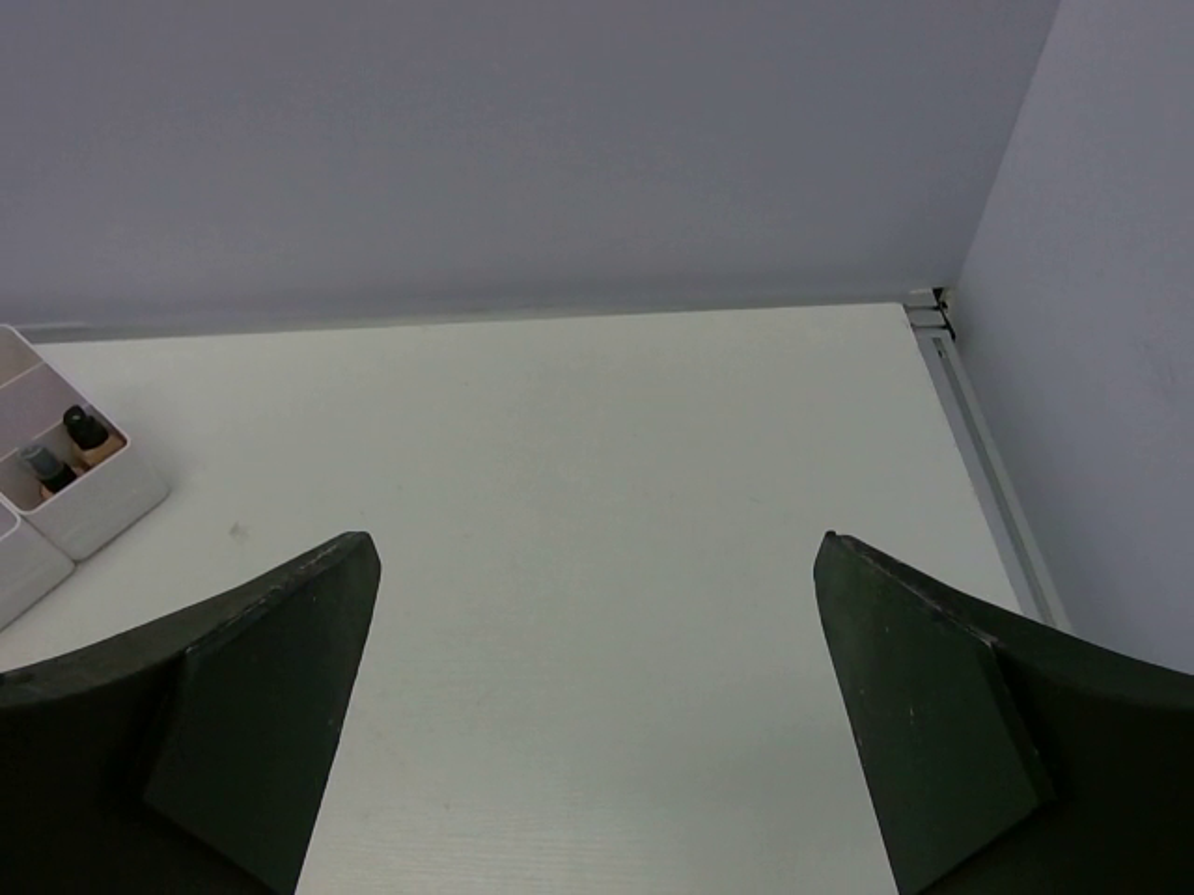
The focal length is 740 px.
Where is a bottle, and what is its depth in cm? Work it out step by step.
Pixel: (94, 439)
Opposite edges: (70, 409), (106, 457)
Size in pixels = √((106 − 70)² + (457 − 409)²) = 60 px
Physical size ≈ 4.6 cm
Depth = focal length × physical size / size in pixels = 740 × 4.6 / 60 = 56.7 cm
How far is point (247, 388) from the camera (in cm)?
73.1
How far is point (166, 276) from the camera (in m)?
0.785
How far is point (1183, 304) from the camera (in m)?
0.441
